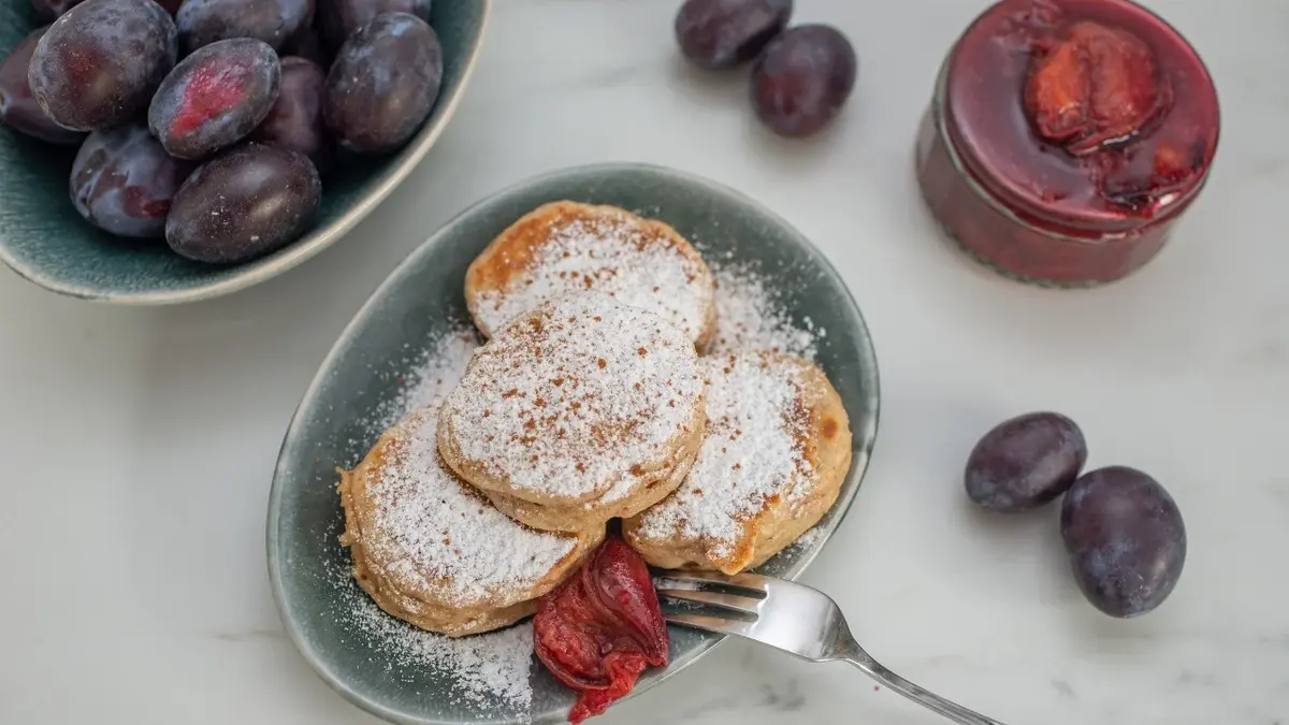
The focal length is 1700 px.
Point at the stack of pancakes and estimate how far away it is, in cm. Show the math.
Location: (591, 430)
Endpoints: (343, 538), (804, 360)
Size in the image = sqrt((804 - 343)**2 + (538 - 360)**2) = 494 px
True size ~ 15.1 cm
Depth = focal length * true size / size in the image = 1700 * 15.1 / 494 = 52.0 cm
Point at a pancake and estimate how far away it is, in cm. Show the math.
Location: (445, 540)
Endpoints: (342, 470), (535, 603)
Size in the image = sqrt((535 - 342)**2 + (603 - 470)**2) = 234 px
True size ~ 7.2 cm
Depth = focal length * true size / size in the image = 1700 * 7.2 / 234 = 52.3 cm
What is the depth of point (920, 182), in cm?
61.8
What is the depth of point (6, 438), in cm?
59.2
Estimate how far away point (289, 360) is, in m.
0.599
